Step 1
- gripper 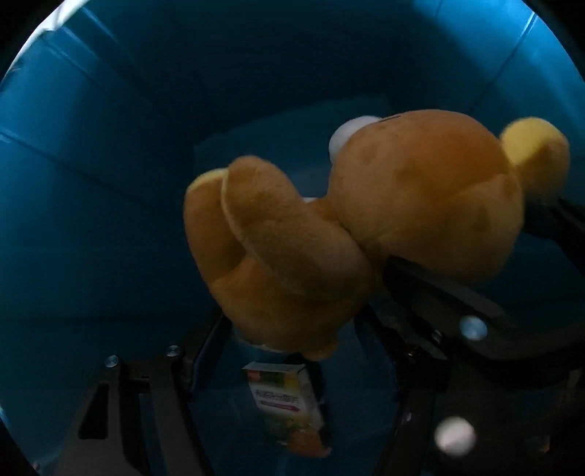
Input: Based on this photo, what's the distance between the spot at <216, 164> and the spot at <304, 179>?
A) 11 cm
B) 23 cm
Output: A)
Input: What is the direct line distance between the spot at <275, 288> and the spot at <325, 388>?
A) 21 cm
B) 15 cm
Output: A)
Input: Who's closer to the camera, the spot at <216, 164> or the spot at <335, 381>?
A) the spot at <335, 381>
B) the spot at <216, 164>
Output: A)
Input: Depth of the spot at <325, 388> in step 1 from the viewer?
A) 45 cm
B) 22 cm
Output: B)
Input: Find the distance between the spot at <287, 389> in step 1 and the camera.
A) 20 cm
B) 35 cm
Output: A)
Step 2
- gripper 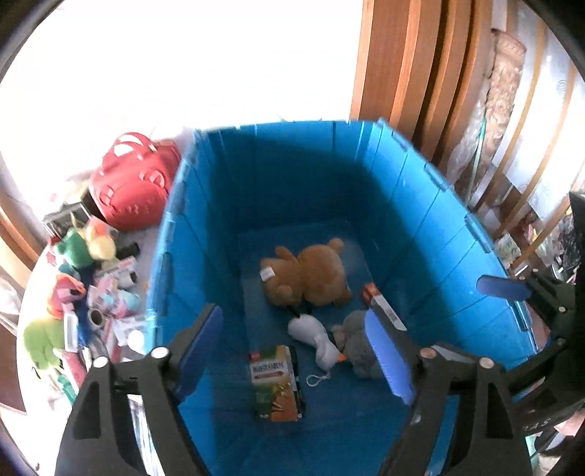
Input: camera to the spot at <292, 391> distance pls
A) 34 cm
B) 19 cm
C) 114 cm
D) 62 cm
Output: A)
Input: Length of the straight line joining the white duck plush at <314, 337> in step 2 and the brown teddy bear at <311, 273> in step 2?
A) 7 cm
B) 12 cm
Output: B)
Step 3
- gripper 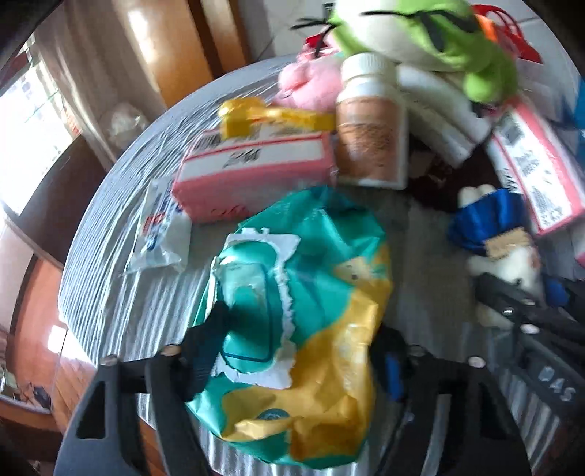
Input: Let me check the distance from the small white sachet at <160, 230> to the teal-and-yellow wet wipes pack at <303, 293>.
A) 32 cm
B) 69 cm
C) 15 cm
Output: C)
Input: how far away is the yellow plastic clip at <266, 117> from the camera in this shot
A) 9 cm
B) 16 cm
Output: B)
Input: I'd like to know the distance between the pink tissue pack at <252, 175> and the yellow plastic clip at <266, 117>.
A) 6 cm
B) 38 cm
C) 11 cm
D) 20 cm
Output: A)
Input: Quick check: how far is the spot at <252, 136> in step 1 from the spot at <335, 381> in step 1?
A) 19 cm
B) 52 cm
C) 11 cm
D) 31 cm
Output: D)
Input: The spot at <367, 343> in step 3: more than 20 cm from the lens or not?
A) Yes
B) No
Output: B)
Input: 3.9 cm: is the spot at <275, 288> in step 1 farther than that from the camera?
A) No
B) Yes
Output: B)
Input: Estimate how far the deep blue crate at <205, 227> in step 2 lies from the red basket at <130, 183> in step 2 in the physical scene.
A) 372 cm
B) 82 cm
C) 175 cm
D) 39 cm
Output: D)
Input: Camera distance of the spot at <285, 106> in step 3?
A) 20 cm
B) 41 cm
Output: A)
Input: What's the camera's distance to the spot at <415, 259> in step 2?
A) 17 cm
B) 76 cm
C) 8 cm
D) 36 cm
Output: D)
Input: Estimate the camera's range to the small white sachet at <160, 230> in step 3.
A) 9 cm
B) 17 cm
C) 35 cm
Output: B)
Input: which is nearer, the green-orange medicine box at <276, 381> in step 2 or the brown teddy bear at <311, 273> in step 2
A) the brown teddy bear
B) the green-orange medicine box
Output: B)
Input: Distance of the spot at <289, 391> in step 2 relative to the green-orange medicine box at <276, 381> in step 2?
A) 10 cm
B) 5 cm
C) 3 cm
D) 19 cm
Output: C)
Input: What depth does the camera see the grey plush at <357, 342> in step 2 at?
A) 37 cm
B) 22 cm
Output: A)
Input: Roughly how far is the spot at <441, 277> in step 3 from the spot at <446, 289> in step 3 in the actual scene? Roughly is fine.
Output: 1 cm.
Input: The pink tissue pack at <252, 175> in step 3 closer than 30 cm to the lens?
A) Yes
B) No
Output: A)
